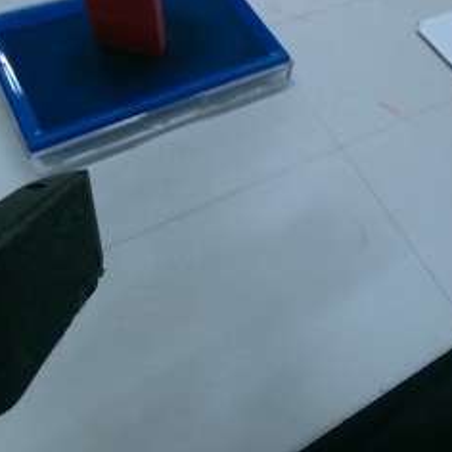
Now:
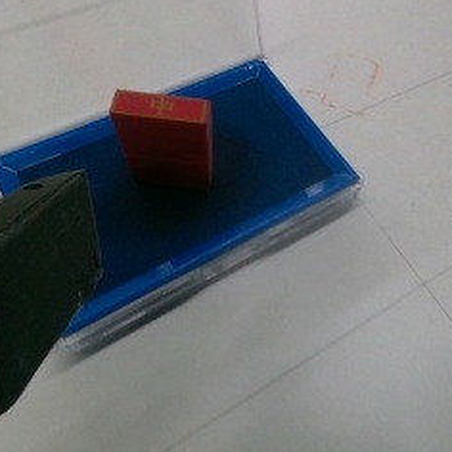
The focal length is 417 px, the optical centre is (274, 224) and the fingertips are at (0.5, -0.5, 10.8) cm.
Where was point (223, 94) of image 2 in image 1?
out of view
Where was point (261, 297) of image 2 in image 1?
[201, 147]
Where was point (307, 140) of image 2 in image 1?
[249, 26]
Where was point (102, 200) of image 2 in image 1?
[70, 58]
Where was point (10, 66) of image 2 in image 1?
out of view
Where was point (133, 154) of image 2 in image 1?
[95, 13]
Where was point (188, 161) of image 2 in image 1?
[140, 22]
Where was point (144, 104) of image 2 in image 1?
out of view
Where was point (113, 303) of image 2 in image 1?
[73, 130]
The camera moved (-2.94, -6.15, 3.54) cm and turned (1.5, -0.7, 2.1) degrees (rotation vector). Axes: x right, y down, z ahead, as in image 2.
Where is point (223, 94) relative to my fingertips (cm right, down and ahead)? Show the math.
In image 1: out of view, so can't triangulate
Depth by eye ≈ 20.1 cm
Right of the camera = (x - centre x) · depth / focal length = (223 - 274) · 20.1 / 417 = -2.5 cm
Down from the camera = (y - centre y) · depth / focal length = (94 - 224) · 20.1 / 417 = -6.3 cm
From the fingertips = (right, down, depth) - fingertips = (-2.5, -6.3, 20.1) - (0.5, -0.5, 10.8) = (-3.0, -5.8, 9.3) cm
Between the fingers? no
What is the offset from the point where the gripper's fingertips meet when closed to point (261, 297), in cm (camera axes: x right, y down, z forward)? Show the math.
In image 1: (201, 147)
Lens distortion: small
Without the rotation = (201, 147) rotated by (-1.5, 0.7, -2.1) degrees = (204, 161)
Shift in y = 161 - 297 = -136 px
Pixels from centre = 161 - 224 = -63 px
Depth = (focal length · move down - pixels from centre · move ahead) / shift = (417 · (-6.15) - (-63) · 3.54) / (-136) = (-2564.55 - (-223.02)) / (-136) = -2341.53 / (-136) = 17.2 cm
Right of the camera = (x - centre x) · depth / focal length = (261 - 274) · 17.2 / 417 = -0.5 cm
Down from the camera = (y - centre y) · depth / focal length = (297 - 224) · 17.2 / 417 = 3.0 cm
From the fingertips = (right, down, depth) - fingertips = (-0.5, 3.0, 17.2) - (0.5, -0.5, 10.8) = (-1.0, 3.5, 6.4) cm
Between the fingers? no
